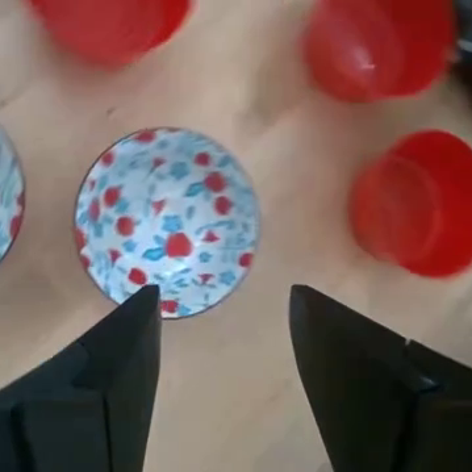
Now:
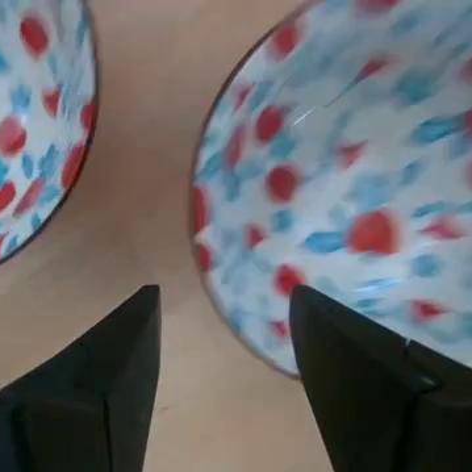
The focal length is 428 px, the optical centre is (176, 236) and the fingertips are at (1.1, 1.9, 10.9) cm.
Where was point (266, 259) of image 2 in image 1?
[123, 267]
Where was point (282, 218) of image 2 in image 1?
[128, 244]
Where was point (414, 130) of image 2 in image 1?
[186, 190]
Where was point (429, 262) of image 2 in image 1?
[206, 255]
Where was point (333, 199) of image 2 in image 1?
[155, 230]
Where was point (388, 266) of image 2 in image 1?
[188, 260]
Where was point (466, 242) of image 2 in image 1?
[218, 241]
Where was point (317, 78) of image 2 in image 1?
[132, 171]
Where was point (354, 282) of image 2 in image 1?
[173, 272]
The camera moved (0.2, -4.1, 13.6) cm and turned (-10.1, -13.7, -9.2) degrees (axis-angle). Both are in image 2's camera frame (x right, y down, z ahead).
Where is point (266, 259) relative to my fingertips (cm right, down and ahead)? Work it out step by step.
Match in image 1: (123, 267)
Lens distortion: small
Without the rotation = (123, 267) rotated by (10.1, 13.7, 9.2) degrees = (227, 191)
Disparity in y = 191 − 259 = -68 px
Pixels from centre = 191 − 236 = -45 px
Depth = (focal length × move down − pixels from centre × move ahead) / disparity = (428 × (-4.1) − (-45) × 13.6) / (-68) = (-1754.8 − (-612)) / (-68) = -1142.8 / (-68) = 16.8 cm
Right of the camera = (x − centre x) × depth / focal length = (266 − 176) × 16.8 / 428 = 3.5 cm
Down from the camera = (y − centre y) × depth / focal length = (259 − 236) × 16.8 / 428 = 0.9 cm
Offset = (right, down, depth) − fingertips = (3.5, 0.9, 16.8) − (1.1, 1.9, 10.9) = (2.4, -1.0, 5.9) cm
Between the fingers? no
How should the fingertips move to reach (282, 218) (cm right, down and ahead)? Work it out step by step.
Match in image 1: (128, 244)
Lens distortion: small
Without the rotation = (128, 244) rotated by (10.1, 13.7, 9.2) degrees = (236, 168)
Disparity in y = 168 − 218 = -50 px
Pixels from centre = 168 − 236 = -68 px
Depth = (focal length × move down − pixels from centre × move ahead) / disparity = (428 × (-4.1) − (-68) × 13.6) / (-50) = (-1754.8 − (-924.8)) / (-50) = -830 / (-50) = 16.6 cm
Right of the camera = (x − centre x) × depth / focal length = (282 − 176) × 16.6 / 428 = 4.1 cm
Down from the camera = (y − centre y) × depth / focal length = (218 − 236) × 16.6 / 428 = -0.7 cm
Offset = (right, down, depth) − fingertips = (4.1, -0.7, 16.6) − (1.1, 1.9, 10.9) = (3.0, -2.6, 5.7) cm
Between the fingers? no
